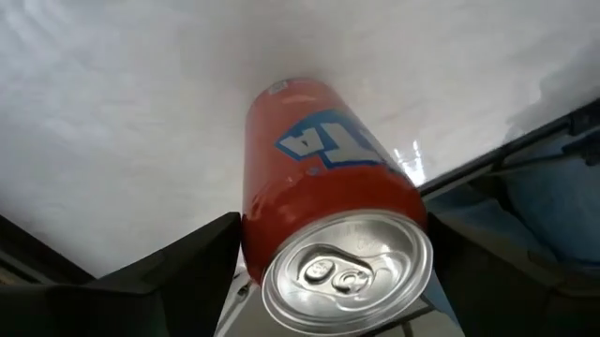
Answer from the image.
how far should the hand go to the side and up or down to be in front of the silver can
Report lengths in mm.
4 millimetres right; 4 millimetres down
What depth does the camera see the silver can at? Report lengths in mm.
About 91 millimetres
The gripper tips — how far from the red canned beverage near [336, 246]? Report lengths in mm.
About 23 millimetres
